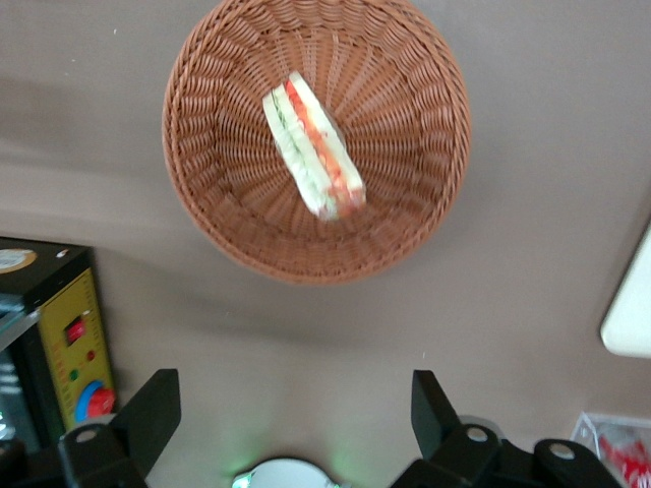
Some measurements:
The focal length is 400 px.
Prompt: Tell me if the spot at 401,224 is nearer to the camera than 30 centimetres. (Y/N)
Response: N

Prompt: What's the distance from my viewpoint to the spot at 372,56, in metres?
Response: 0.378

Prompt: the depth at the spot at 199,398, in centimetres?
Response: 60.2

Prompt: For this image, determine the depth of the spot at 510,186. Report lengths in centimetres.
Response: 43.7

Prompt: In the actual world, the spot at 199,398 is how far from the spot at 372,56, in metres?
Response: 0.528

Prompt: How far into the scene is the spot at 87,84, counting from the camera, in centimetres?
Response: 41.4

